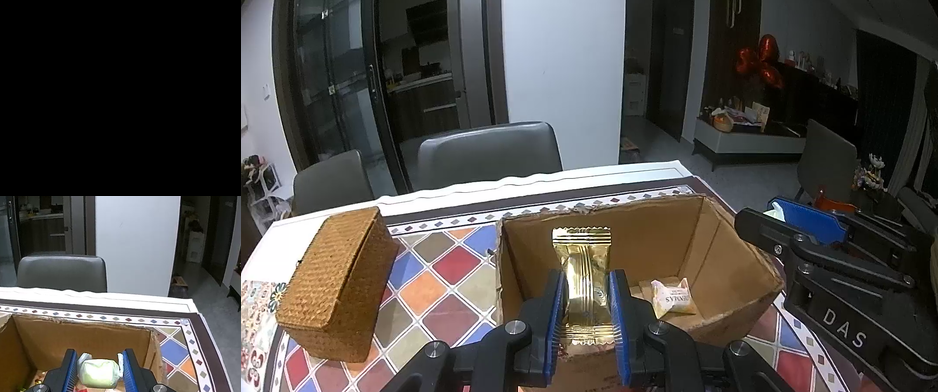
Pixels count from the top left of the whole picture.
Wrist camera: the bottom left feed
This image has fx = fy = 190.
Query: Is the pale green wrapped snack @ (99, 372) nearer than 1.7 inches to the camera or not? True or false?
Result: false
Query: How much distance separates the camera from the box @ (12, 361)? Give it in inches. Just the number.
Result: 10.2
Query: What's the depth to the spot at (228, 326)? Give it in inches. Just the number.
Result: 66.7
